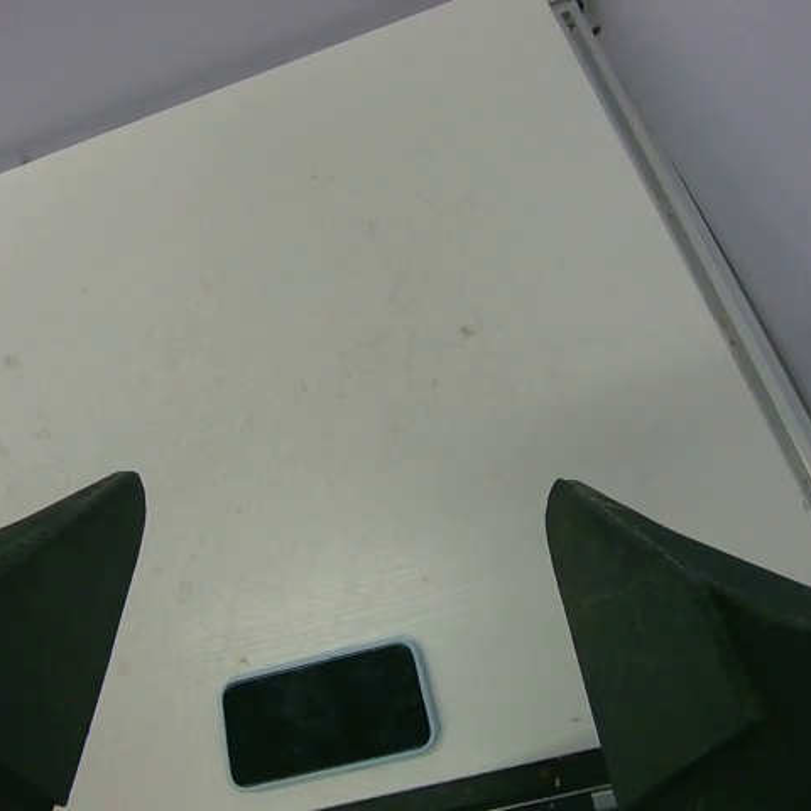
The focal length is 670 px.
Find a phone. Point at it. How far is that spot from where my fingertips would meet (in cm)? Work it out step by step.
Where the fingertips would meet: at (344, 487), depth ≈ 14.9 cm
Phone: at (345, 710), depth ≈ 46.4 cm
Ahead = object depth - fingertip depth = 46.4 - 14.9 = 31.5 cm
Right of the fingertips ≈ -0.6 cm
Down from the fingertips ≈ 19.7 cm
Total distance = √(ahead² + right² + down²) = √(31.5² + (-0.6)² + 19.7²) = 37.2 cm
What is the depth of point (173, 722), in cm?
49.5
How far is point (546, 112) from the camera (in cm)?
61.6
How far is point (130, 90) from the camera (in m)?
0.74
